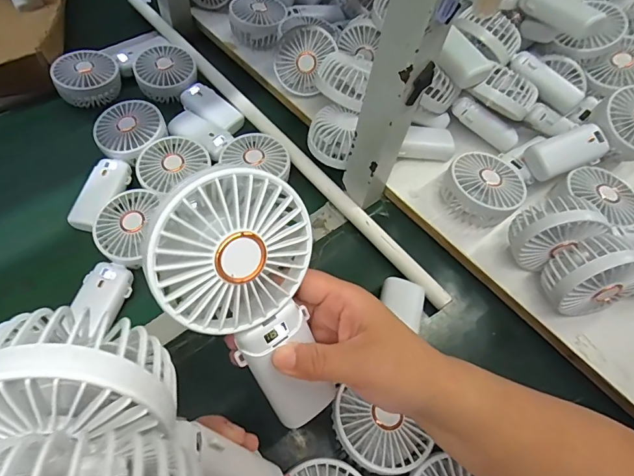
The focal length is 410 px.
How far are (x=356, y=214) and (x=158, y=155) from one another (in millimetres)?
253

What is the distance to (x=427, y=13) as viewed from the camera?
0.289 metres

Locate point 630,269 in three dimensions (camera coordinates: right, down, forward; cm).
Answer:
(28.1, 2.8, 39.0)

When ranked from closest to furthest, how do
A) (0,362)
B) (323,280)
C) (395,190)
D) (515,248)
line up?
(0,362) < (323,280) < (515,248) < (395,190)

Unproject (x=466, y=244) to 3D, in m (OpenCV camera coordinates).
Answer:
(0.171, 0.006, 0.487)

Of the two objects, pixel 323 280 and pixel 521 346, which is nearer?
pixel 323 280

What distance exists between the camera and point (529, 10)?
20.04 inches

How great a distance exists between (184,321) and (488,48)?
0.491 metres

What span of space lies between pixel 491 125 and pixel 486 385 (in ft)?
1.174

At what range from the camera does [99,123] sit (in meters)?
0.501

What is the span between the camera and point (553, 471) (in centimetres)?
28.6

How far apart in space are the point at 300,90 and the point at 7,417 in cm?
49.4

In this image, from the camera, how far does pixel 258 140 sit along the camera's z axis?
20.40 inches

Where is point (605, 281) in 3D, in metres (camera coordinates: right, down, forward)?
(0.270, 0.040, 0.404)

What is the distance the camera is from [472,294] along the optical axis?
0.480 m

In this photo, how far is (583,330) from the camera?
1.450ft

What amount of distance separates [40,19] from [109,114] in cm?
28.3

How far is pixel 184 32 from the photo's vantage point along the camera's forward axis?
622mm

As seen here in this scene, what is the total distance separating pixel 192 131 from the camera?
52.8 cm

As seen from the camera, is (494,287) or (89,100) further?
(89,100)

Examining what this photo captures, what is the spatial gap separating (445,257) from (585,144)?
0.699 ft

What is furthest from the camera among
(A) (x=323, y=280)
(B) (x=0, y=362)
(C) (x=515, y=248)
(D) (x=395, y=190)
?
(D) (x=395, y=190)

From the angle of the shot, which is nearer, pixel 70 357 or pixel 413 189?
pixel 70 357
